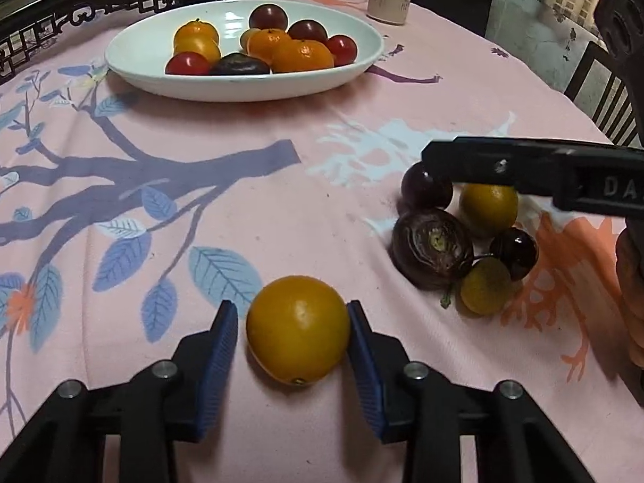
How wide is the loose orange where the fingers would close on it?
3.5 cm
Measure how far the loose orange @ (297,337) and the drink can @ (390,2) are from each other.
49.5 cm
